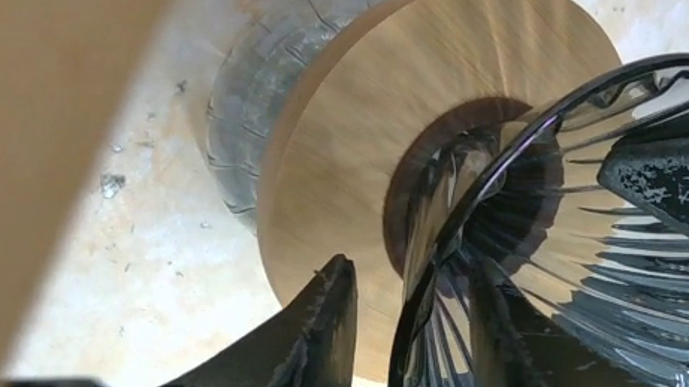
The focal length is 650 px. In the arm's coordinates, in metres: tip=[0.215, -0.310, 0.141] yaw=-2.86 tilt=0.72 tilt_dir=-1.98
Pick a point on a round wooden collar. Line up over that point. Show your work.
Round wooden collar: at (474, 47)
Spot straight below the gripper: (369, 239)
Error right in the image ≈ 0.029 m
Error up in the image ≈ 0.048 m
Image right, in the arm's axes = (cos(yaw), sin(yaw)) = (cos(-2.86), sin(-2.86)) = (-0.961, -0.278)
Image up, in the arm's axes = (-sin(yaw), cos(yaw)) = (0.278, -0.961)
Move = error right × image right + error up × image up = 0.029 × (-0.961, -0.278) + 0.048 × (0.278, -0.961) = (-0.015, -0.054) m
New position = tip + move = (0.215, -0.310) + (-0.015, -0.054) = (0.200, -0.364) m
Distance to move = √((-0.015)² + (-0.054)²) = 0.056 m
Lined up before moving (within 0.02 m)? 0.056 ≥ 0.02, so no
